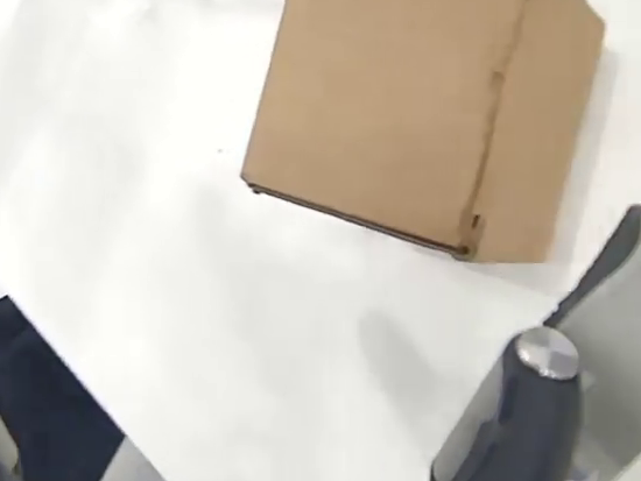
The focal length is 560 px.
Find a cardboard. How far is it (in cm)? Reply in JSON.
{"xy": [425, 93], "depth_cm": 15.1}
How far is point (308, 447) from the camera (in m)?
0.255
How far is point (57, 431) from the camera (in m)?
0.608
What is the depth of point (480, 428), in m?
0.073
